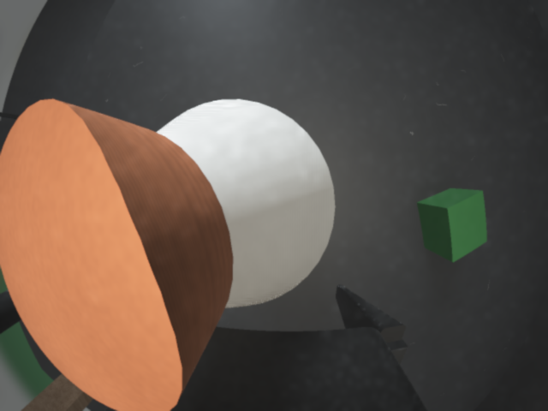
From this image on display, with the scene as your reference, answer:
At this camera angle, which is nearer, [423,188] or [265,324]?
[423,188]

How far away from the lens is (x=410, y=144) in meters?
0.185

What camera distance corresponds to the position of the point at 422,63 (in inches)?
6.79

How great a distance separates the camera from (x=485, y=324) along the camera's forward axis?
0.649 feet

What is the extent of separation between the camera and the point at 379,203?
0.193m

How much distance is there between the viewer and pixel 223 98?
0.632 feet

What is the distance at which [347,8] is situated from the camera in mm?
171

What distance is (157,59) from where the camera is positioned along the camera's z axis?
191 millimetres

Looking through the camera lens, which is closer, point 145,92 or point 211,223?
point 211,223

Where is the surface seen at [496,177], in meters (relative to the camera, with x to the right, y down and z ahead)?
(0.283, -0.035, 0.178)

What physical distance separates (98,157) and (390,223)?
223 millimetres

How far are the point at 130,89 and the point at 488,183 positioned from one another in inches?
17.60

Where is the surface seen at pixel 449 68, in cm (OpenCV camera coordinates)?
(21.0, -16.4, 16.9)

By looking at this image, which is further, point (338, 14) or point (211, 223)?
point (338, 14)

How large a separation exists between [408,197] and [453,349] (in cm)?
26.8

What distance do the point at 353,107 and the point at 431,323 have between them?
0.274 m

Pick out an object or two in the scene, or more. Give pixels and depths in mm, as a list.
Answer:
- block [453, 223]: 141 mm
- bottle [153, 235]: 10 mm

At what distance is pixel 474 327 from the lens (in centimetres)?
19.9
